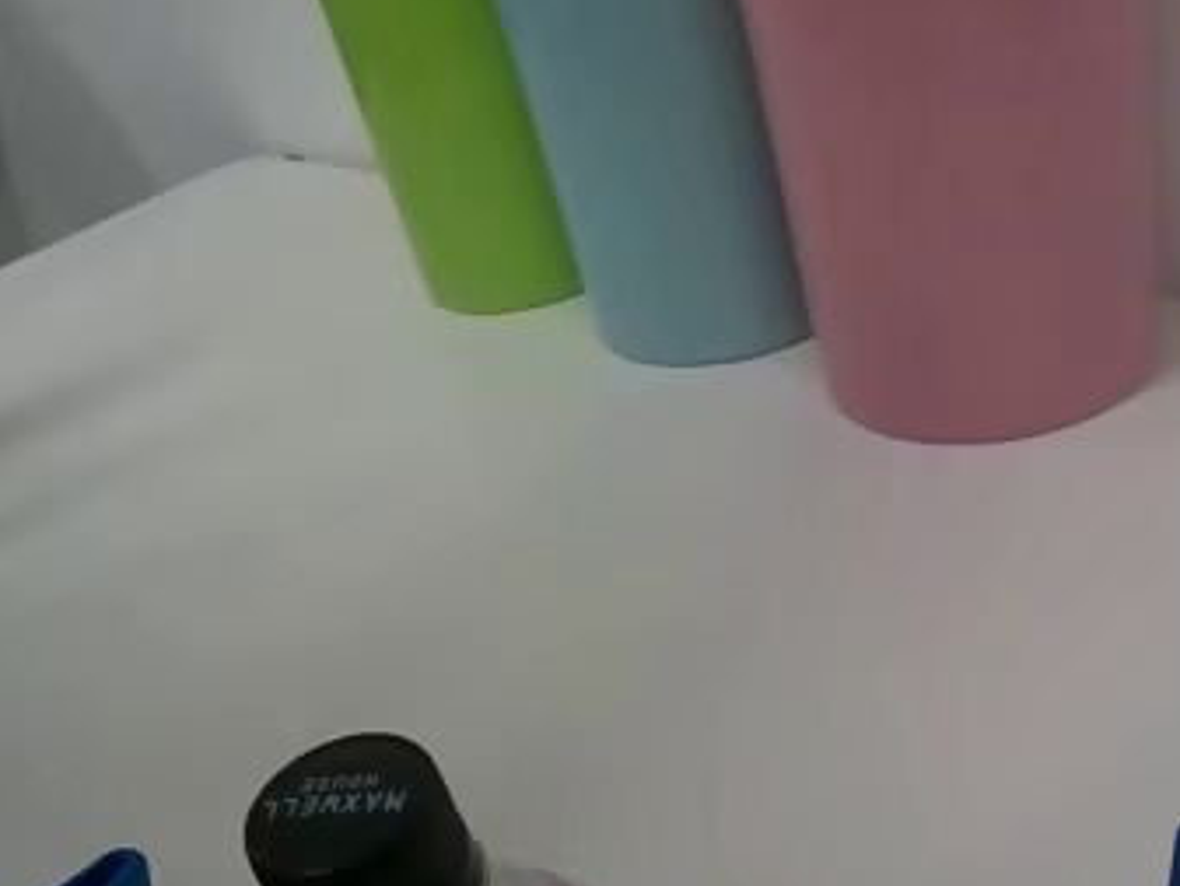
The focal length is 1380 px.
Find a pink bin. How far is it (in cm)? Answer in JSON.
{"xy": [950, 75], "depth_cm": 49.4}
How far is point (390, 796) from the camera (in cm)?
19.7
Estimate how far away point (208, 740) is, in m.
0.53
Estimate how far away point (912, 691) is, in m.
0.46
